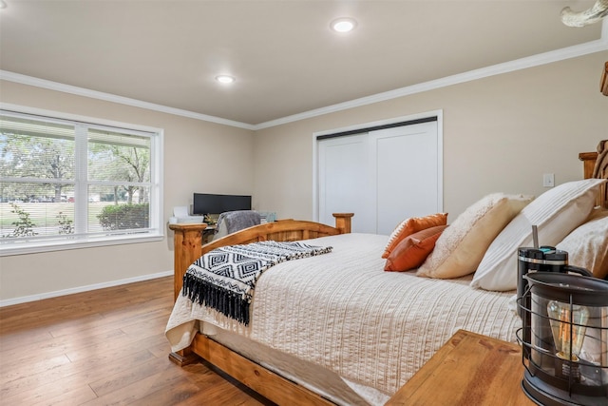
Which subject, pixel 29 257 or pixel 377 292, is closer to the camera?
pixel 377 292

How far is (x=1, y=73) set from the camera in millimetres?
3234

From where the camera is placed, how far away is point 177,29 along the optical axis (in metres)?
2.44

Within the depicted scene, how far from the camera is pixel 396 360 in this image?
1143 mm

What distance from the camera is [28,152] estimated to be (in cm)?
357

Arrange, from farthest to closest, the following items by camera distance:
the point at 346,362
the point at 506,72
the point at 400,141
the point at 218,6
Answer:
the point at 400,141
the point at 506,72
the point at 218,6
the point at 346,362

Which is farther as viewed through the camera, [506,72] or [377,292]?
[506,72]

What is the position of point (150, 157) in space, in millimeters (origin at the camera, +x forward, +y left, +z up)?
(4555, 2191, 651)

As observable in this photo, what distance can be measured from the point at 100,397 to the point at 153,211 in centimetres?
315

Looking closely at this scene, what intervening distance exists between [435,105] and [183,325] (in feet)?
10.8

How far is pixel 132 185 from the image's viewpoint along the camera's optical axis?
438 centimetres

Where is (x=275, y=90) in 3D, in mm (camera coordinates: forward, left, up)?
(3832, 337, 1347)

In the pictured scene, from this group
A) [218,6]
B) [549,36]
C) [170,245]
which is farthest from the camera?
[170,245]

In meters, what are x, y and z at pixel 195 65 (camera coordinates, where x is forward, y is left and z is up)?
(3.09, 1.05, 1.34)

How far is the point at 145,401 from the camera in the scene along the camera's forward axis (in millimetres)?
1744

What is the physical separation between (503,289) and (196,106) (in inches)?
171

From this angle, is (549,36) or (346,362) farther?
(549,36)

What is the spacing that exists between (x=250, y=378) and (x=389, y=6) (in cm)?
248

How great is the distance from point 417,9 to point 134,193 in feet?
13.2

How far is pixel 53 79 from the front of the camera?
3449mm

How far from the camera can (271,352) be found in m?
1.61

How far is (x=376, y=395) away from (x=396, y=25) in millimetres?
2422

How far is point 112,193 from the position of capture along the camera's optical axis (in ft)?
13.8
